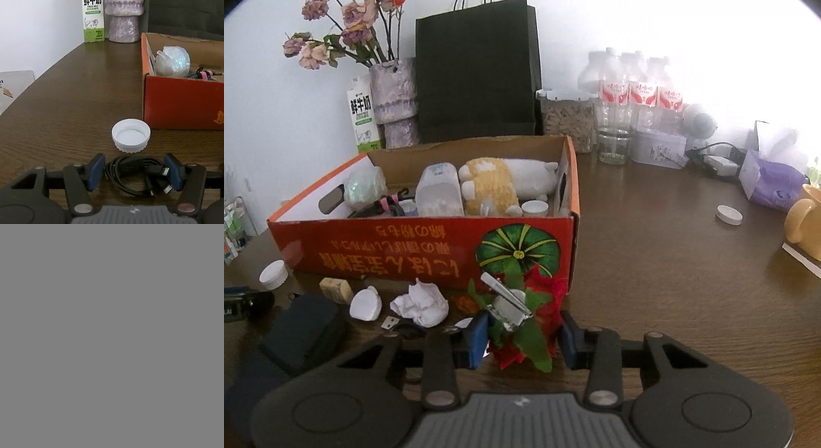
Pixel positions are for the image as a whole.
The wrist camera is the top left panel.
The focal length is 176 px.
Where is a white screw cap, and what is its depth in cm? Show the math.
Pixel: (131, 138)
Opposite edges: (111, 136), (150, 136)
Apparent size = 150 - 111 = 39 px
Real size: about 4.0 cm
Distance from the camera = focal length * real size / apparent size = 176 * 4.0 / 39 = 18.1 cm
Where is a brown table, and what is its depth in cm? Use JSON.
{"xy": [54, 102], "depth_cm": 26.3}
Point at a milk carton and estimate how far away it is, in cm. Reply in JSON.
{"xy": [93, 10], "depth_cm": 49.9}
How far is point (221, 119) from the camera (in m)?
0.195
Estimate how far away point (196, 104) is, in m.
0.183
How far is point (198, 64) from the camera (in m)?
0.381
